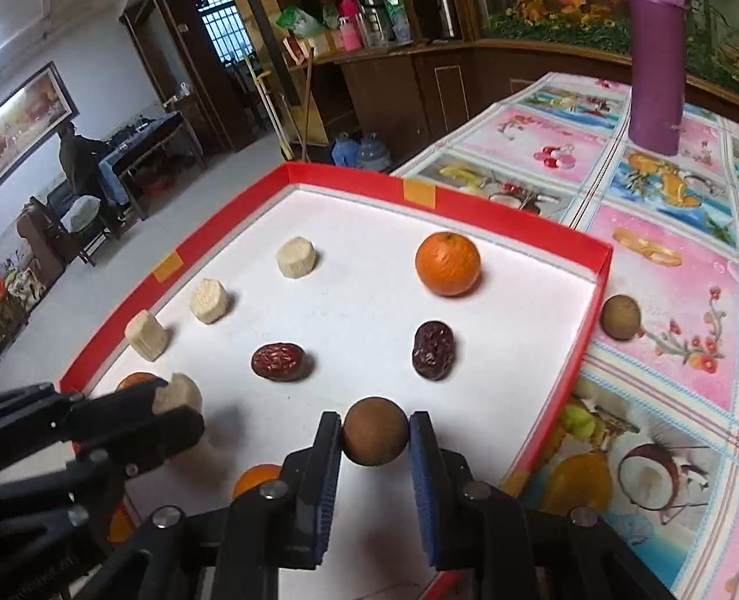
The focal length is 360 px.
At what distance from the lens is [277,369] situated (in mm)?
162

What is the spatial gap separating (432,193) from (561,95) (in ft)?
1.18

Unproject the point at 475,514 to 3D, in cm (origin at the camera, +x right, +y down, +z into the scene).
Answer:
(2.4, 4.7, 6.6)

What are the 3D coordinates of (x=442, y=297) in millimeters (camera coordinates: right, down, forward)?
(38, -2, 185)

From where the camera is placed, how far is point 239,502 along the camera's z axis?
67mm

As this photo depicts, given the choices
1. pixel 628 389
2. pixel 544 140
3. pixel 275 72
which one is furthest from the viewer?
pixel 275 72

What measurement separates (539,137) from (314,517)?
371 millimetres

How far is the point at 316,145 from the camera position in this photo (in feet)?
6.61

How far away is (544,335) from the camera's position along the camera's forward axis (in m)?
0.16

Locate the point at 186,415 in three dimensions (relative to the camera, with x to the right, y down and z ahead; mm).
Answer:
(-73, 44, 122)

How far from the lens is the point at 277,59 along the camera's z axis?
1.68 metres

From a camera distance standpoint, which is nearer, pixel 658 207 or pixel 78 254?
pixel 658 207

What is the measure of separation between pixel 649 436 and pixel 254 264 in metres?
0.26

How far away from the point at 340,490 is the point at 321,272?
0.428ft

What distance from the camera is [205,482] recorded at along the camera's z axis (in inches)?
5.60

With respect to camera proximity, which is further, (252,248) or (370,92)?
(370,92)

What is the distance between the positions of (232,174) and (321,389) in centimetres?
311.3

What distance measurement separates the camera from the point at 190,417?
0.404 feet

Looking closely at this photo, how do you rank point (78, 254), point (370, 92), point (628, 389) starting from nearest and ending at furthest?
1. point (628, 389)
2. point (370, 92)
3. point (78, 254)

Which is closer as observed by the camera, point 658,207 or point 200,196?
point 658,207

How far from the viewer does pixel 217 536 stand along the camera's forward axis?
6.1cm

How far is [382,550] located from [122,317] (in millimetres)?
233

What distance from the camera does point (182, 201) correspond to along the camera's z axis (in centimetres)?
280.3
